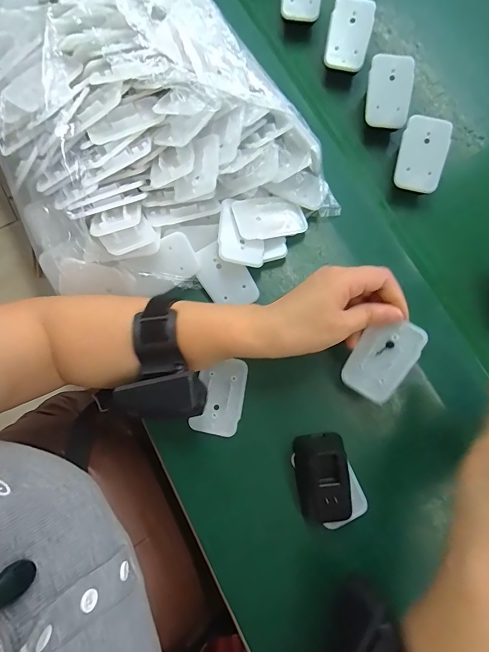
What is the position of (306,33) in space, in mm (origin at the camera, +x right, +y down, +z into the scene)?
(69, -328, 405)

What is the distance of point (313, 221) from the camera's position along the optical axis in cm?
36.7

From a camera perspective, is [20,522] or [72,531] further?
[72,531]

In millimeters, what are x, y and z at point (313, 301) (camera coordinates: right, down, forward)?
(52, -18, 271)

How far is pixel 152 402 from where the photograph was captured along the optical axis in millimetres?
279

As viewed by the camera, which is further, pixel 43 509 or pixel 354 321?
pixel 354 321

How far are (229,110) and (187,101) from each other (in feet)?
0.124

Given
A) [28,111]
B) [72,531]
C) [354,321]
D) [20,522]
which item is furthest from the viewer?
[28,111]

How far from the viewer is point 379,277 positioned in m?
0.273

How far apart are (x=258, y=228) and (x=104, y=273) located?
0.149m

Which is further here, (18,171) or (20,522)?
(18,171)

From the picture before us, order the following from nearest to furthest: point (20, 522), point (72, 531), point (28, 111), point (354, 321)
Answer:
point (20, 522), point (72, 531), point (354, 321), point (28, 111)

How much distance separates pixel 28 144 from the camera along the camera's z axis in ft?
1.059

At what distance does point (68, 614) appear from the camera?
19.9cm

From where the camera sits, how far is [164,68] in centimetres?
31.3

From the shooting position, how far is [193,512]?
35.4 cm

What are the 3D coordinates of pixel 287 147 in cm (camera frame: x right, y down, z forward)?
(4.0, -16.7, 33.8)

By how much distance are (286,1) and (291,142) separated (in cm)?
17.9

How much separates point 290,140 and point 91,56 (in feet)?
0.627

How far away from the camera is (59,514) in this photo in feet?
0.728

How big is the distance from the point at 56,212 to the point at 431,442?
43.5 centimetres

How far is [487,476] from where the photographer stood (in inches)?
9.03

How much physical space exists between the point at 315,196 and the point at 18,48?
29.5 cm
